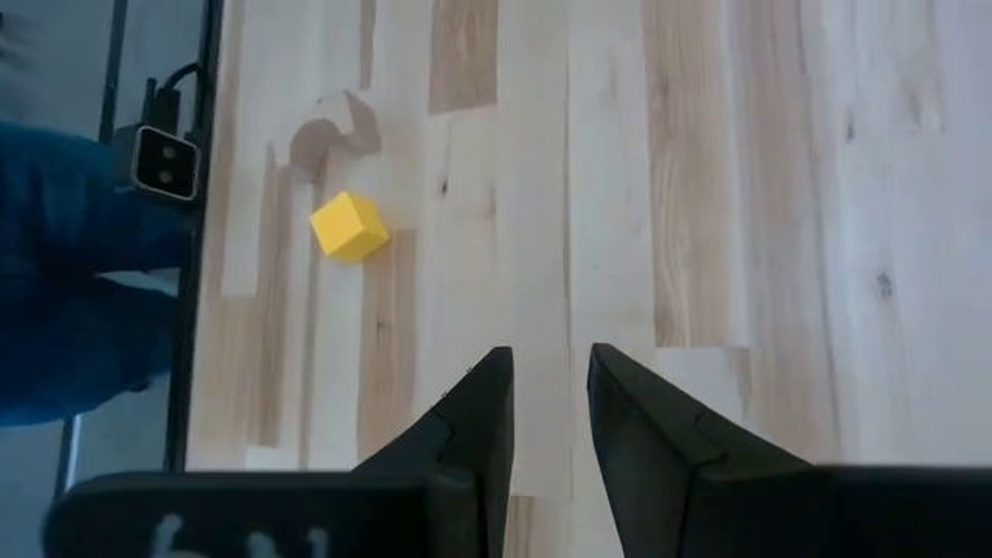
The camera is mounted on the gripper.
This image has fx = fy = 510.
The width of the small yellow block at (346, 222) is 3.8 cm.
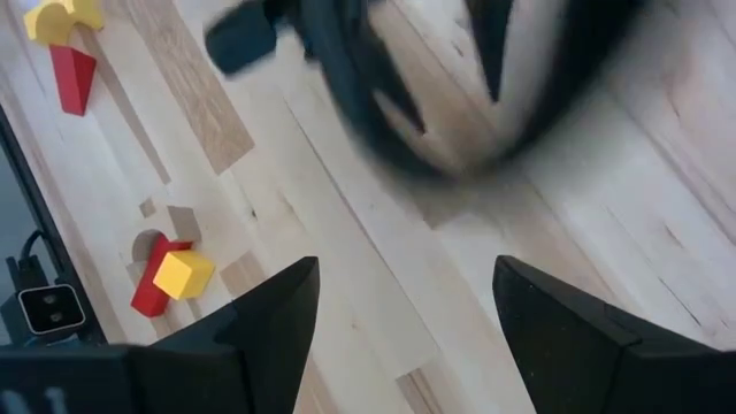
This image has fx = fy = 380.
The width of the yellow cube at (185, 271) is 3.9 cm.
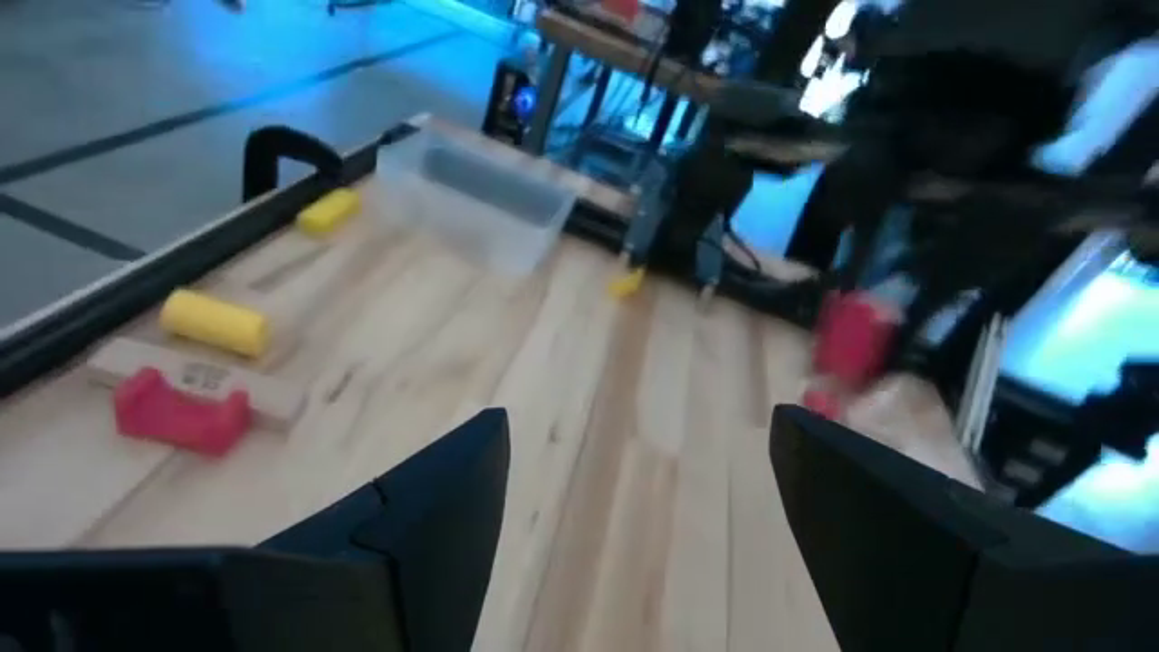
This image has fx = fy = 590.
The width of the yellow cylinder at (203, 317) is 2.9 cm.
